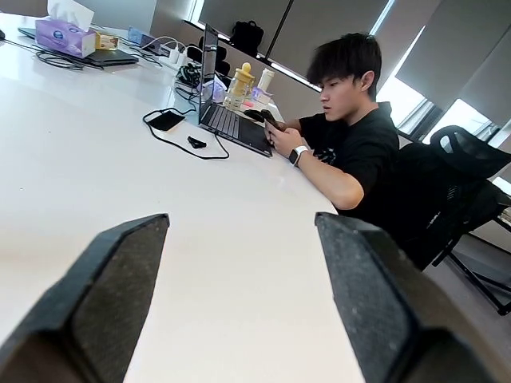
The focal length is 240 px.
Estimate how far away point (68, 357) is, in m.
0.050
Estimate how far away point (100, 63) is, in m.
0.620
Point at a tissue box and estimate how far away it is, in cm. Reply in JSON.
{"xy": [57, 35], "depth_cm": 58.0}
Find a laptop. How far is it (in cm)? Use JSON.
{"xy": [219, 120], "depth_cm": 69.1}
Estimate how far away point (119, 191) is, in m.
0.306
